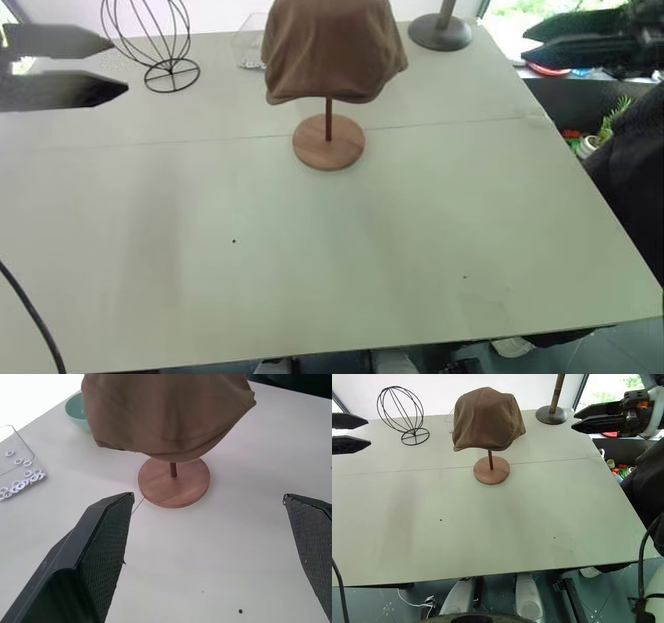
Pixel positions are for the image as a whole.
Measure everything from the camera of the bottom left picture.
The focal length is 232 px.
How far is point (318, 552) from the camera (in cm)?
7.8
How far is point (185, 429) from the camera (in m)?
0.259
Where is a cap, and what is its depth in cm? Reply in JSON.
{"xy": [167, 399], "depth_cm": 24.5}
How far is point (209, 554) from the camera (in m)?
0.348
